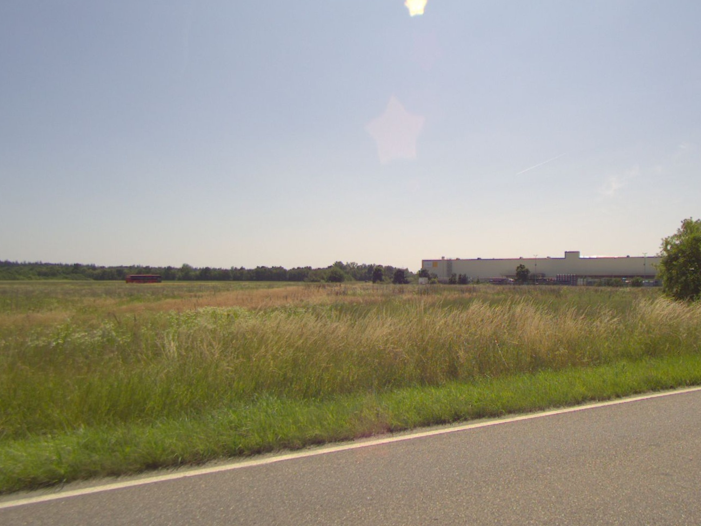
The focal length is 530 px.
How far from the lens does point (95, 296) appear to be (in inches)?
1541

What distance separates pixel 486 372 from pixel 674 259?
19.4 metres

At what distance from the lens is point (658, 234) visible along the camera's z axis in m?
23.4

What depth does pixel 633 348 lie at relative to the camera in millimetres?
10105

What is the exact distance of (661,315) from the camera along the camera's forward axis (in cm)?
1053

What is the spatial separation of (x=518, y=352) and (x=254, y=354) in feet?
15.1

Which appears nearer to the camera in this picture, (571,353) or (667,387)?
(667,387)

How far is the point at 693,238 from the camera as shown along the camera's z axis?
22.2 meters

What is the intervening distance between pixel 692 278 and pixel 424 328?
20675 millimetres

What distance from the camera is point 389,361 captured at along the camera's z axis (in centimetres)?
824

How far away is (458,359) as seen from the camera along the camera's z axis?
8.94 metres

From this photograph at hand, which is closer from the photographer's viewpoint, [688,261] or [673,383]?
[673,383]

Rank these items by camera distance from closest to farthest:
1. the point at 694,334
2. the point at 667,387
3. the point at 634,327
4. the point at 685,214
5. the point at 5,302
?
1. the point at 667,387
2. the point at 634,327
3. the point at 694,334
4. the point at 685,214
5. the point at 5,302

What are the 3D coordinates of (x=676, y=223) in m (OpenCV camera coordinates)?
(16.46, -1.93, 25.28)

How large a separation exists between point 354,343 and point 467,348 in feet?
6.37

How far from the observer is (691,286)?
22489 mm

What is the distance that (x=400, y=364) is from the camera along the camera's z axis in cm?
818

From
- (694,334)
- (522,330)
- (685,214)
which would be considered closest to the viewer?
(522,330)

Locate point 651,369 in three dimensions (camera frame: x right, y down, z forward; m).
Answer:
(4.49, 1.53, 7.52)

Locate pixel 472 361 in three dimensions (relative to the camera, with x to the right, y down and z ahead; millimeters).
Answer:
(2076, 1603, 8792)

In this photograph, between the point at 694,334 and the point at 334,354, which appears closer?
the point at 334,354

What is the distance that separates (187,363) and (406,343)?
3329mm

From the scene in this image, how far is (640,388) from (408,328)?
382 cm
